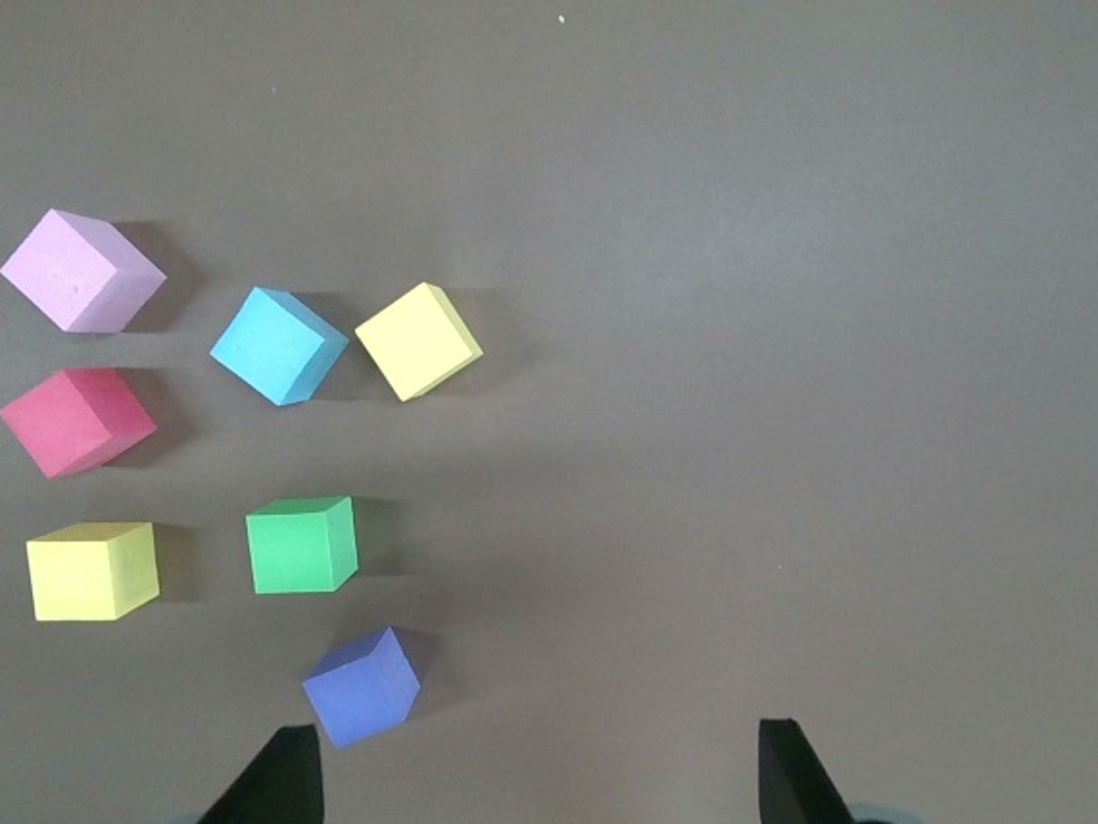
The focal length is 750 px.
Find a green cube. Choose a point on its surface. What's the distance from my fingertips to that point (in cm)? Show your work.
Where the fingertips would meet: pixel (541, 734), depth ≈ 16.4 cm
Green cube: pixel (304, 546), depth ≈ 54.7 cm
Forward = object depth - fingertip depth = 54.7 - 16.4 = 38.3 cm
Right of the fingertips ≈ -20.0 cm
Down from the fingertips ≈ 0.1 cm
Distance = sqrt(forward^2 + right^2 + down^2) = sqrt(38.3^2 + (-20.0)^2 + 0.1^2) = 43.2 cm
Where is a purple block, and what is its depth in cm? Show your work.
Location: (361, 686)
Edges: (314, 709), (413, 667)
Size in pixels = sqrt((413 - 314)^2 + (709 - 667)^2) = 108 px
Actual size ≈ 8.2 cm
Distance = focal length * actual size / size in pixels = 750 * 8.2 / 108 = 56.9 cm
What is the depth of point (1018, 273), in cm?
57.0
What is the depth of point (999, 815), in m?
0.648
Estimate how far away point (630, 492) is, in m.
0.599
